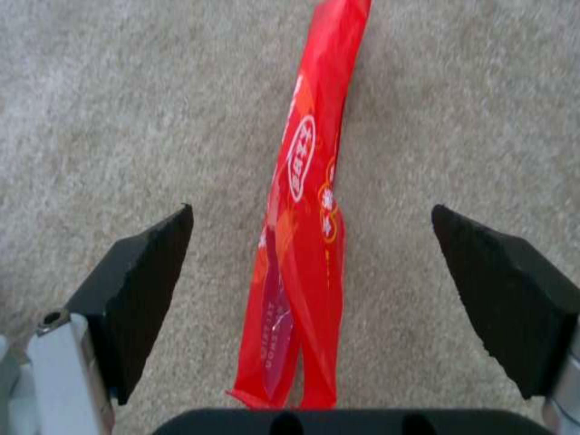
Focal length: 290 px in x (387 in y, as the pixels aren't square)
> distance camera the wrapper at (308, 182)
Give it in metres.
0.16
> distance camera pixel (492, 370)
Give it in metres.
0.16
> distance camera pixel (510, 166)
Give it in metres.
0.18
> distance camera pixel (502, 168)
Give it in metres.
0.19
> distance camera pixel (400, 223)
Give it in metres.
0.19
